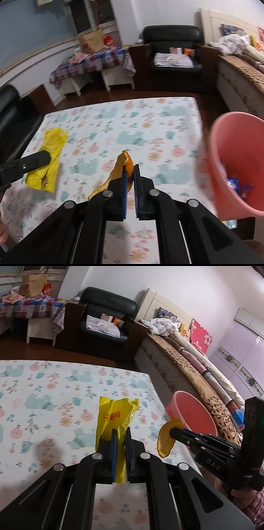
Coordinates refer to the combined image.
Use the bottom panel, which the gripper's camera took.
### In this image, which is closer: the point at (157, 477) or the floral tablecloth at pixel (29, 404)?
the point at (157, 477)

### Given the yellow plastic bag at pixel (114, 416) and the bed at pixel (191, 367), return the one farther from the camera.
the bed

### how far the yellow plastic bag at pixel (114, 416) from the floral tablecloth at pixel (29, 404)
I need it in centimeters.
18.2 cm

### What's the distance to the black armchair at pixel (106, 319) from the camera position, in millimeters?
1286 mm

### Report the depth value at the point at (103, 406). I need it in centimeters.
12.9 cm

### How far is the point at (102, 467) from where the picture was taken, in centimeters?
7.0 cm

